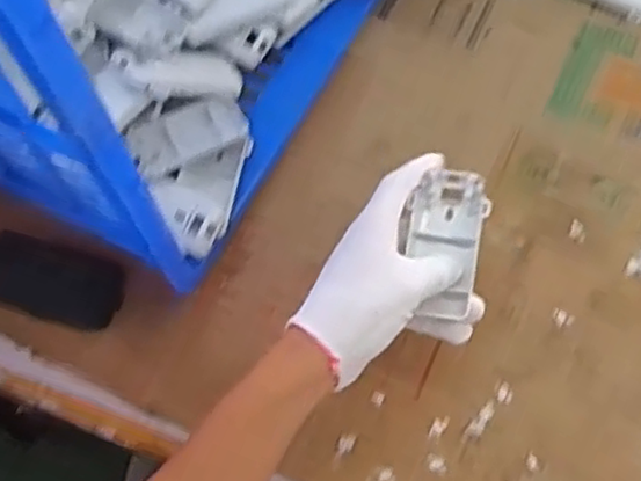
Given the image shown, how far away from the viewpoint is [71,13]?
0.53 m

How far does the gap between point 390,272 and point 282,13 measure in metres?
0.26

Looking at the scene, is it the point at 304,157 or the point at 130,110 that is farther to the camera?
the point at 304,157

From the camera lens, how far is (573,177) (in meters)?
0.60

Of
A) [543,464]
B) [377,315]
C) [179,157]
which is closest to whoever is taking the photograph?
[377,315]

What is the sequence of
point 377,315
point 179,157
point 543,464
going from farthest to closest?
point 179,157, point 543,464, point 377,315

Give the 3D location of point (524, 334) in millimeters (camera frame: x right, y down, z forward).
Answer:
(145, 66, 561)

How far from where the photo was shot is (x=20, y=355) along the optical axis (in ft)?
1.92

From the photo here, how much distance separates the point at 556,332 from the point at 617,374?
0.05 metres

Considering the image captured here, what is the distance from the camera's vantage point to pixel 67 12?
52.9 cm

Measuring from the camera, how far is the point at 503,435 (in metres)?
0.54

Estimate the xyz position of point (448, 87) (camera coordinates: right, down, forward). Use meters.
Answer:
(0.107, -0.128, 0.645)

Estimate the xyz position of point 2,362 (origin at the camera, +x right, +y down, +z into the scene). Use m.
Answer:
(-0.227, 0.086, 0.584)

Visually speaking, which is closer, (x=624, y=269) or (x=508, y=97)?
(x=624, y=269)

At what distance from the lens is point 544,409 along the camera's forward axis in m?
0.54

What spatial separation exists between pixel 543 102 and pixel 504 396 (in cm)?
24.3

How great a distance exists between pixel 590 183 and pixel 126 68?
0.35 m

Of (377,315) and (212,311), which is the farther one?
(212,311)

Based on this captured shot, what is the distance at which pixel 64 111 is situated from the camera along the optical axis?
14.24 inches

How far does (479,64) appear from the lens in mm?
654

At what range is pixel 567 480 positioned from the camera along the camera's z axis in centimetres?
52.5

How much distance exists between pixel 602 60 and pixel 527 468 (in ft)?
1.10

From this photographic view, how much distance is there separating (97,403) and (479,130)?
1.158 ft
